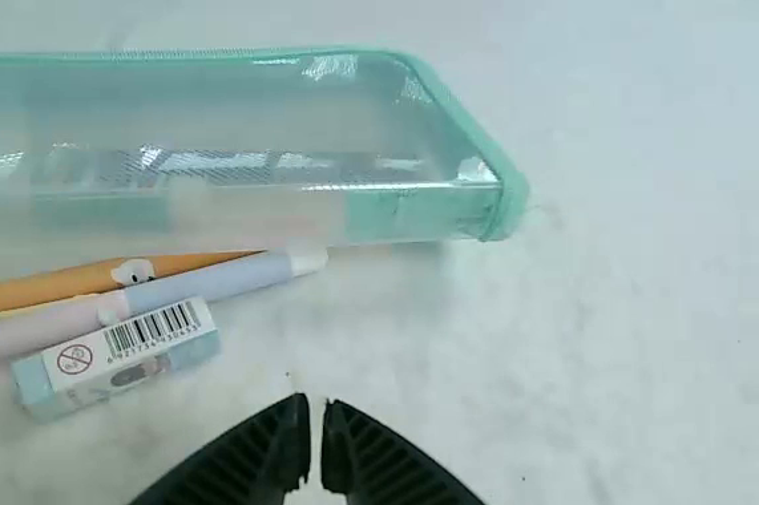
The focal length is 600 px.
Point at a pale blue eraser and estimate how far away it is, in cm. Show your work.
Position in the image: (77, 372)
Edges: (104, 329), (127, 390)
Size in pixels = √((127 - 104)² + (390 - 329)²) = 65 px
Actual size ≈ 2.1 cm
Distance = focal length × actual size / size in pixels = 600 × 2.1 / 65 = 19.4 cm
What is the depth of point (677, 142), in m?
0.29
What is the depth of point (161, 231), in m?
0.21
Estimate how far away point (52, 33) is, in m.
0.29
